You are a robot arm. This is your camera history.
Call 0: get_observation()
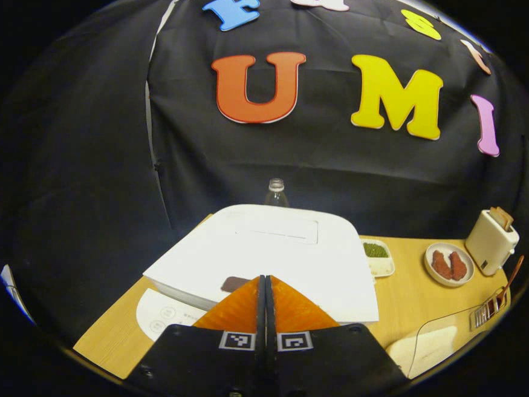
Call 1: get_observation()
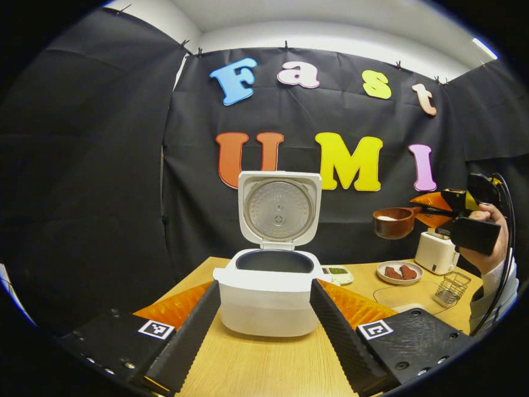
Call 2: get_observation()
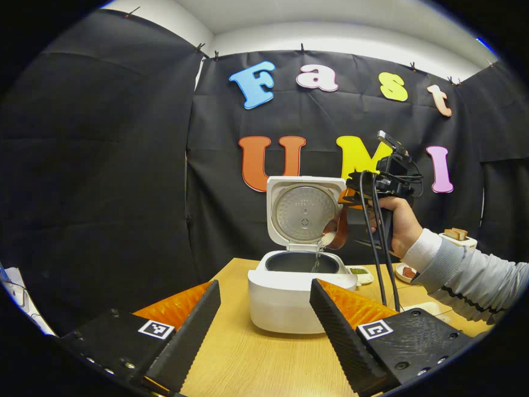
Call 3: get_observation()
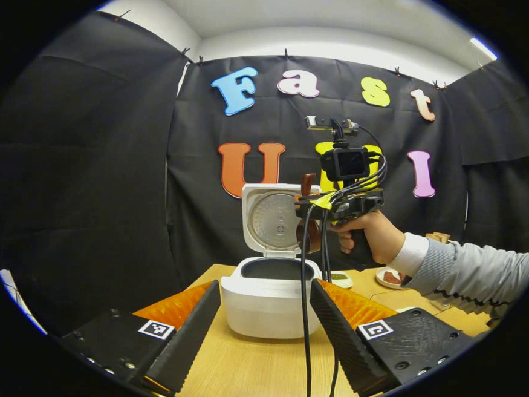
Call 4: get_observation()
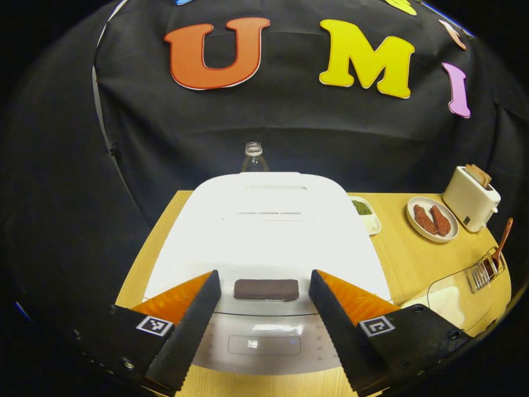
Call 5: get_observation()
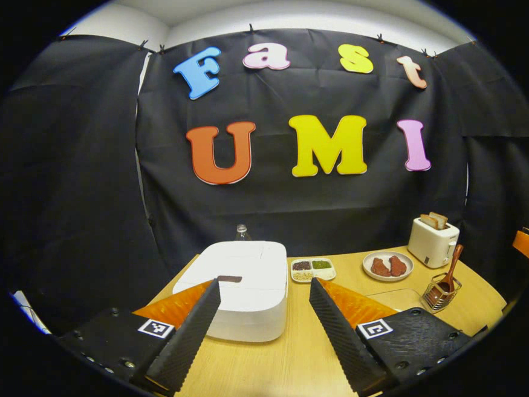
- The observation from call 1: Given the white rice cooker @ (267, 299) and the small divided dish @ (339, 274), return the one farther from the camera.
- the small divided dish
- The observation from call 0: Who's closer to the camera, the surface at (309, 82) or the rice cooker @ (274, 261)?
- the rice cooker @ (274, 261)
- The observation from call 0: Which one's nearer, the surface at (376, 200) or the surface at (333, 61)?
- the surface at (333, 61)
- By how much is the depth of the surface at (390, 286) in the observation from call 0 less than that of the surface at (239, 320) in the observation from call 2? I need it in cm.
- 6.1 cm
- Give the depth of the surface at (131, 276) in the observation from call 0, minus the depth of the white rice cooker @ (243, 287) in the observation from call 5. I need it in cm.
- 34.1 cm
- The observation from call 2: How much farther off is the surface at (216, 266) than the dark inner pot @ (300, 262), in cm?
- 41.8 cm
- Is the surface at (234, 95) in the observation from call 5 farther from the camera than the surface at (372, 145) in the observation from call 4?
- yes
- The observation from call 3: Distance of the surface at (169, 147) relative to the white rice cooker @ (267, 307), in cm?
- 91.7 cm
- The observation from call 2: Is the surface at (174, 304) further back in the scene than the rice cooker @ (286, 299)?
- no
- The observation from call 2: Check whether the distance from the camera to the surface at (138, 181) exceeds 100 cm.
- no
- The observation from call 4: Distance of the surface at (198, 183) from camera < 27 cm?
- no
